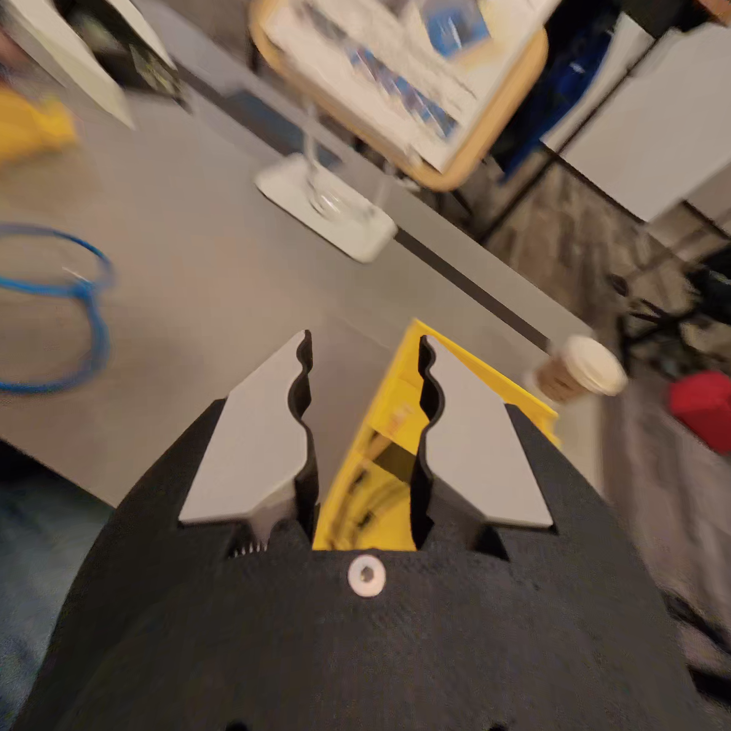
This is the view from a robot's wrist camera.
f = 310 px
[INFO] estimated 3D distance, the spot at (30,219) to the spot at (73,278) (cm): 9.3
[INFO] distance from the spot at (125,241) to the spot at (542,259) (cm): 270.2
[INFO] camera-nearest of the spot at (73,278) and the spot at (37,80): spot at (37,80)
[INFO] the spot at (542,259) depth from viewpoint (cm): 239.0
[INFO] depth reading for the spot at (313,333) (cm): 43.0
